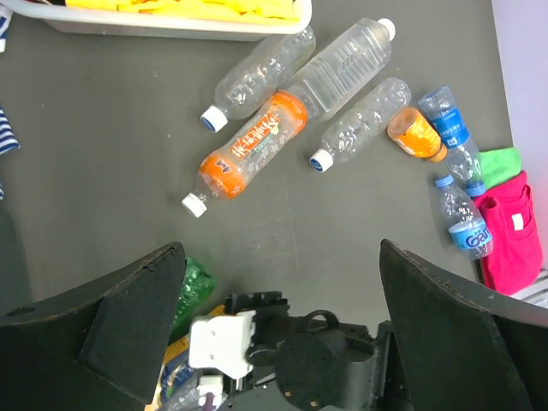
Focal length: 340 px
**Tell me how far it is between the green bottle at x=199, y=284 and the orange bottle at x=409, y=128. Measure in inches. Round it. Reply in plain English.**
~17 in

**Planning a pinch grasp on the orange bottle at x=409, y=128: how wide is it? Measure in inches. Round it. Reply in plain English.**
It measures about 2 in.

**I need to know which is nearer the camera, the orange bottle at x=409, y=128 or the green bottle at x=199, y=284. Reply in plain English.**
The green bottle, by the look of it.

